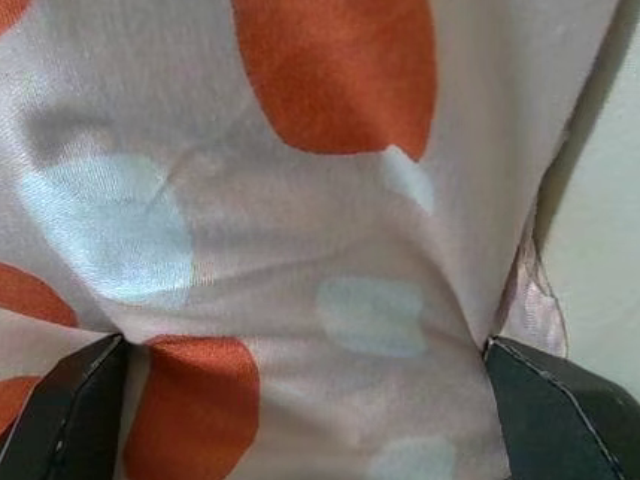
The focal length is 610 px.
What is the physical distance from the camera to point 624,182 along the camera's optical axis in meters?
0.093

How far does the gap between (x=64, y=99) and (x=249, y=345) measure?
4.7 cm

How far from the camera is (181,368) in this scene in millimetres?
97

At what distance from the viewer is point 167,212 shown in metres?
0.089

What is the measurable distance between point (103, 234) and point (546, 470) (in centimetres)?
8.2

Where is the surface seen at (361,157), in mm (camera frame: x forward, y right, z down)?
(87, 6, -12)

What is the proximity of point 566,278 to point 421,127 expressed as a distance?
0.035 meters

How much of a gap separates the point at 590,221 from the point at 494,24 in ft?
0.111

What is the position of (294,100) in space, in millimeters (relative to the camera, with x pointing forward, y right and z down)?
(82, -4, -18)

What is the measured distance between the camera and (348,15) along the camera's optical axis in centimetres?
6.9

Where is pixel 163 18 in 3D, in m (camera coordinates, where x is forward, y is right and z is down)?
(0.071, -0.018, -0.026)

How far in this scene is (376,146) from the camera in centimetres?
8.7

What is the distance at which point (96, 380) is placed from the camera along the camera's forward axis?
0.094m

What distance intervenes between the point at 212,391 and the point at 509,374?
0.159 feet

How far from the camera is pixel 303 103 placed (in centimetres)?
8.2

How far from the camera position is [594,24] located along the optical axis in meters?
0.087

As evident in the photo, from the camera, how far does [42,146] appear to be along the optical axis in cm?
8.5

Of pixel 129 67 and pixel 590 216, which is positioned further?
pixel 590 216

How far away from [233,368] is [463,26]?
60 millimetres

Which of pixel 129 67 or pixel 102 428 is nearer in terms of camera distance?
pixel 129 67
